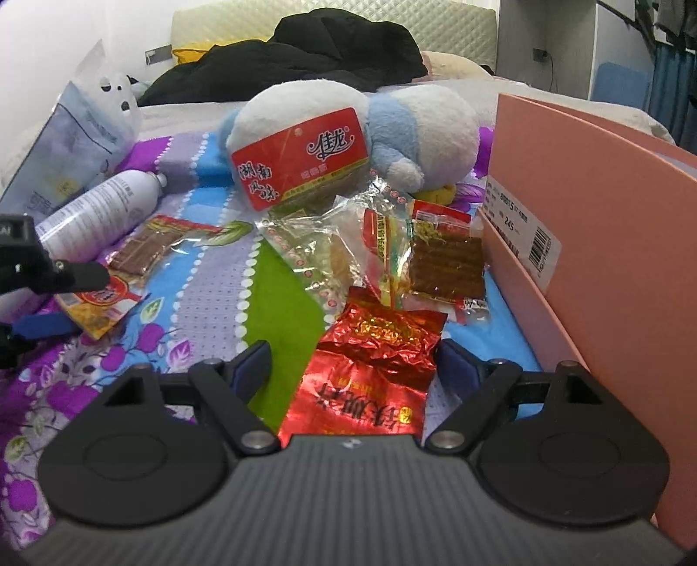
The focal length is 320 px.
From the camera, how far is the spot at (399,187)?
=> 9.5 in
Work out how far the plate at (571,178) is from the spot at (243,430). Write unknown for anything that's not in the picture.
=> unknown
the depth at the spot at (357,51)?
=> 24.0 in
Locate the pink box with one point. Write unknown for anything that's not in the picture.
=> (610,244)
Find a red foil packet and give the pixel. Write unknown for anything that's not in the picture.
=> (370,366)
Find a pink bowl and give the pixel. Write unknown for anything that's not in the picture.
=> unknown
